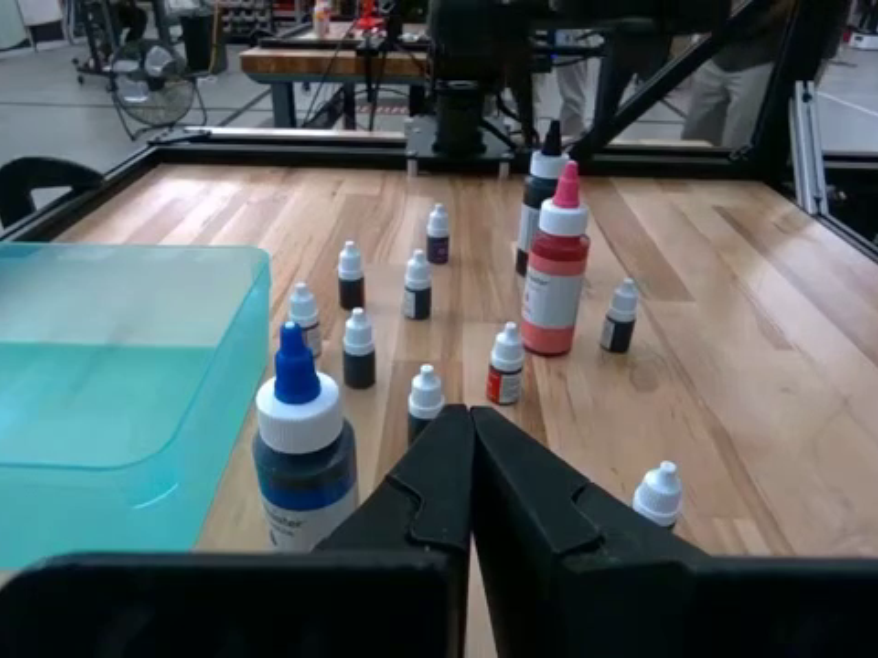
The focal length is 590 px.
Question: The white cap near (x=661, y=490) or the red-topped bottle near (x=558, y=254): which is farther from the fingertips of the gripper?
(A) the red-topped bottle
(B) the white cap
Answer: (A) the red-topped bottle

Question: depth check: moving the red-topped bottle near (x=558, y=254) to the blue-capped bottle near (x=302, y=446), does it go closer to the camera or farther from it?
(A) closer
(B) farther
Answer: (A) closer

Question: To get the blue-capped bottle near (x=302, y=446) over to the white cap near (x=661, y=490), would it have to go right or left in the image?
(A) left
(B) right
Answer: (B) right

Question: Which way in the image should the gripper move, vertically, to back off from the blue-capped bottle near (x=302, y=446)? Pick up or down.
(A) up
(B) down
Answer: (A) up

